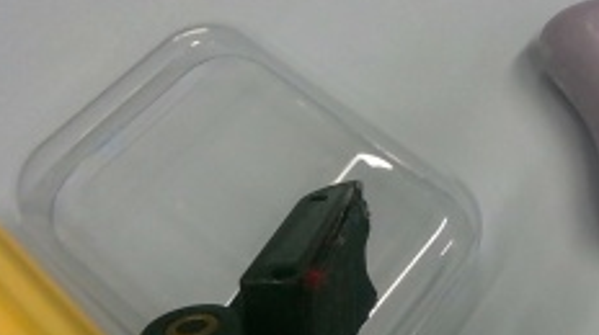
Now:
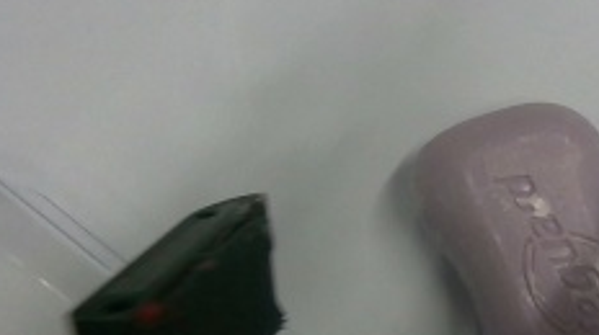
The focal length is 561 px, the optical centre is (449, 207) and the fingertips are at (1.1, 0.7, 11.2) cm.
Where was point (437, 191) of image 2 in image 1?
[564, 39]
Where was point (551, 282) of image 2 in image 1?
out of view
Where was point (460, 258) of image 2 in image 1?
[581, 84]
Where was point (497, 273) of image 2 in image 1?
out of view
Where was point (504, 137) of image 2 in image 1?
out of view
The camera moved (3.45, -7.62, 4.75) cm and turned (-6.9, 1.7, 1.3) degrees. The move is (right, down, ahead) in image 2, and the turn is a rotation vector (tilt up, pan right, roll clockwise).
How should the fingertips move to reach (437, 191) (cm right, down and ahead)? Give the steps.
Match in image 1: (564, 39)
Lens distortion: small
Without the rotation = (564, 39) rotated by (6.9, -1.7, -1.3) degrees = (547, -39)
Shift in y = -39 - 191 = -230 px
Pixels from centre = -39 - 207 = -246 px
Depth = (focal length * move down - pixels from centre * move ahead) / shift = (561 * (-7.62) - (-246) * 4.75) / (-230) = (-4274.82 - (-1168.5)) / (-230) = -3106.32 / (-230) = 13.5 cm
Right of the camera = (x - centre x) * depth / focal length = (437 - 449) * 13.5 / 561 = -0.3 cm
Down from the camera = (y - centre y) * depth / focal length = (191 - 207) * 13.5 / 561 = -0.4 cm
From the fingertips = (right, down, depth) - fingertips = (-0.3, -0.4, 13.5) - (1.1, 0.7, 11.2) = (-1.4, -1.1, 2.3) cm
Would the fingertips close on that exact spot? no
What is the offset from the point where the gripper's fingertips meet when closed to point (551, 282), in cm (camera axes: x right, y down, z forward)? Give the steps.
Match in image 1: out of view, so can't triangulate
Estimated depth ~ 12.3 cm
Right of the camera = (x - centre x) * depth / focal length = (551 - 449) * 12.3 / 561 = 2.2 cm
Down from the camera = (y - centre y) * depth / focal length = (282 - 207) * 12.3 / 561 = 1.6 cm
From the fingertips = (right, down, depth) - fingertips = (2.2, 1.6, 12.3) - (1.1, 0.7, 11.2) = (1.1, 0.9, 1.1) cm
Would the fingertips close on that exact spot? maybe
